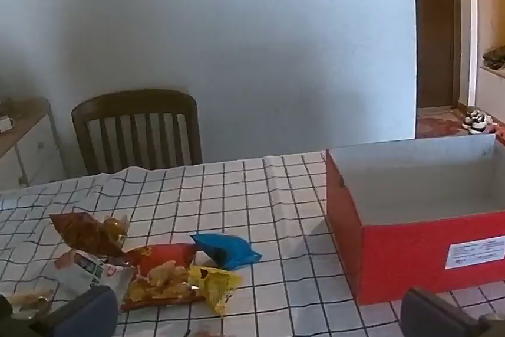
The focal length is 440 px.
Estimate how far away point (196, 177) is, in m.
0.814
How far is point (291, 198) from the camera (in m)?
0.716
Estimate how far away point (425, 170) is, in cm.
63.4
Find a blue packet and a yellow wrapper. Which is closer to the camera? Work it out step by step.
Blue packet: at (233, 253), depth ≈ 53.3 cm
Yellow wrapper: at (216, 285), depth ≈ 48.4 cm
Comparison: 48.4 < 53.3
Closer: yellow wrapper
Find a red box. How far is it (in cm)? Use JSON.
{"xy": [471, 192], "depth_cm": 65.2}
